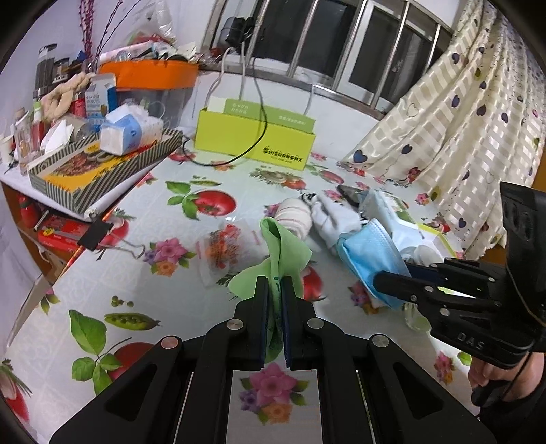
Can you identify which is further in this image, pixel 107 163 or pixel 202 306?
pixel 107 163

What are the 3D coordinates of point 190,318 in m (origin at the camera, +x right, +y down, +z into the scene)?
(-0.073, 0.080, 0.167)

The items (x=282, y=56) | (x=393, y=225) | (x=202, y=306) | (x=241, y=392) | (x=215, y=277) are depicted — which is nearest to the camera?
(x=241, y=392)

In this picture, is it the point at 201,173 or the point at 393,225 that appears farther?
the point at 201,173

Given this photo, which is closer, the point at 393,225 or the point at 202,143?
the point at 393,225

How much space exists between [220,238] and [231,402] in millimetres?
158

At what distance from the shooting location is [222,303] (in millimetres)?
189

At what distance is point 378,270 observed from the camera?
150mm

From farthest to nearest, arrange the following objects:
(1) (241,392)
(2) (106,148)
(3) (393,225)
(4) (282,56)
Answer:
(4) (282,56) > (2) (106,148) > (3) (393,225) > (1) (241,392)

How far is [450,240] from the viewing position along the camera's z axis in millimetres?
426

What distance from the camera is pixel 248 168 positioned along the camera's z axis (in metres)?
0.428

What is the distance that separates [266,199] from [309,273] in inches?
6.05

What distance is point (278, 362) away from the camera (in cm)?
15.6

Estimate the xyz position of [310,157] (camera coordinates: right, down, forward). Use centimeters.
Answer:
(12.2, -22.2, 61.4)

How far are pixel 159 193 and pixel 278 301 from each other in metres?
0.266

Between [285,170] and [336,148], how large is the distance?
27.5cm

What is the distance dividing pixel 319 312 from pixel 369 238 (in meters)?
0.103

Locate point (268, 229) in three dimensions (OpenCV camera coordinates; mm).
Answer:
(-2, 0, 129)

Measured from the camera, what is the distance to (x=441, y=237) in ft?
1.314

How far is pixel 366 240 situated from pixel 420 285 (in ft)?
0.185

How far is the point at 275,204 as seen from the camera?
1.132 ft

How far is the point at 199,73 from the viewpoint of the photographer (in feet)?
1.612

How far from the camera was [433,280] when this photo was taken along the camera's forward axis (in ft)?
0.446
